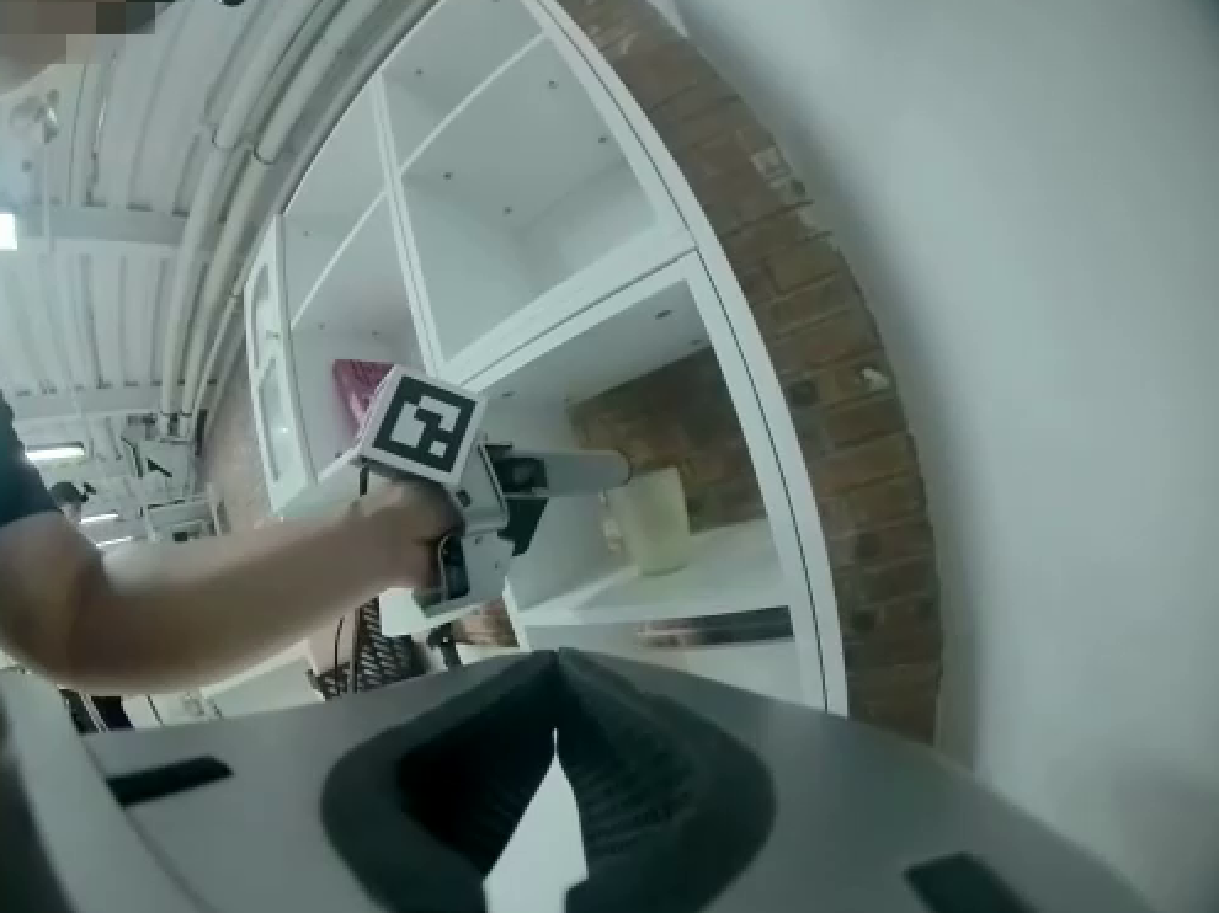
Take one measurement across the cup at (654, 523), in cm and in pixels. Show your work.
True span ~ 6.9 cm
Opposite edges: (620, 533), (688, 514)
Span in pixels = sqrt((688 - 620)**2 + (533 - 514)**2) = 71 px
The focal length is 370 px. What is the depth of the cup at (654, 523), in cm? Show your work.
Depth = focal length * true span / span in pixels = 370 * 6.9 / 71 = 36.0 cm
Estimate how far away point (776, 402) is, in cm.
21.9
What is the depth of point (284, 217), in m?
0.64
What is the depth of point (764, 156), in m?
0.43
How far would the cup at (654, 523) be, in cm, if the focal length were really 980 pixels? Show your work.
Depth = focal length * true span / span in pixels = 980 * 6.9 / 71 = 95.2 cm
